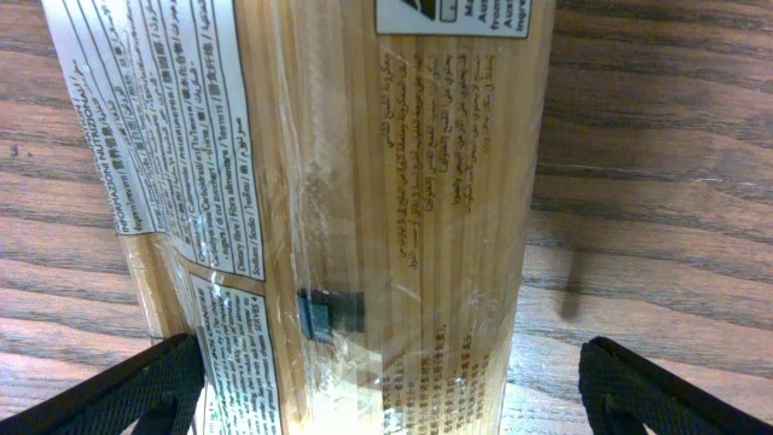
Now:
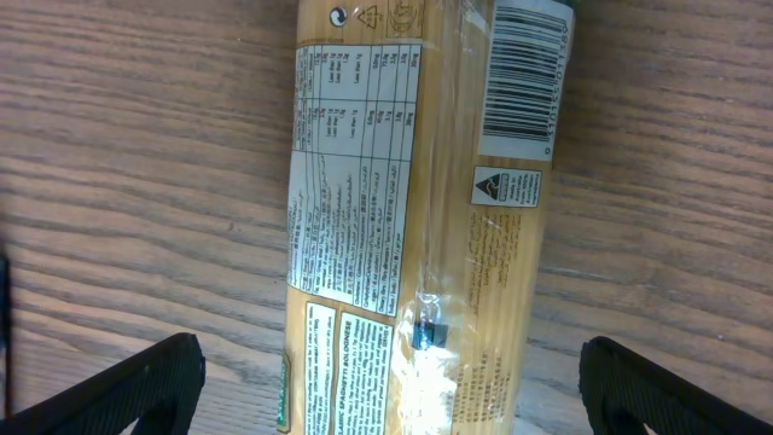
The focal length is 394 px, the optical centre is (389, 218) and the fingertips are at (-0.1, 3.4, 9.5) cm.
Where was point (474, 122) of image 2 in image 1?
out of view
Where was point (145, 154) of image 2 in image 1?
out of view
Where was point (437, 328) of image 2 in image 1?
[338, 301]
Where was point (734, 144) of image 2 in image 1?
out of view
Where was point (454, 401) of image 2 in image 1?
[394, 412]
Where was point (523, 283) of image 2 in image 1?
[506, 200]
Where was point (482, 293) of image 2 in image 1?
[423, 226]
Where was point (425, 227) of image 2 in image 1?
[287, 103]
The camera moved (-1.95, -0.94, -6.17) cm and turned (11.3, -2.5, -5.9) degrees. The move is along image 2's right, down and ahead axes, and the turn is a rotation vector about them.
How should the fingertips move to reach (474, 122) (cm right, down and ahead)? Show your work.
Same point in image 1: out of view, so can't triangulate
Estimated depth ~ 11.3 cm
Right of the camera = (x - centre x) * depth / focal length = (474 - 389) * 11.3 / 394 = 2.4 cm
Down from the camera = (y - centre y) * depth / focal length = (122 - 218) * 11.3 / 394 = -2.8 cm
Offset = (right, down, depth) - fingertips = (2.4, -2.8, 11.3) - (-0.1, 3.4, 9.5) = (2.5, -6.2, 1.8) cm
If I closed now, would that point be between the fingertips? no
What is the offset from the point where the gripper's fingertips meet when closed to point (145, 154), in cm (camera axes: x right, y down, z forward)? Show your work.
Same point in image 1: out of view, so can't triangulate
Estimated depth ~ 15.9 cm
Right of the camera ~ -10.0 cm
Down from the camera ~ -2.6 cm
Offset = (right, down, depth) - fingertips = (-10.0, -2.6, 15.9) - (-0.1, 3.4, 9.5) = (-9.9, -6.0, 6.4) cm
If I closed now, would that point be between the fingertips? no
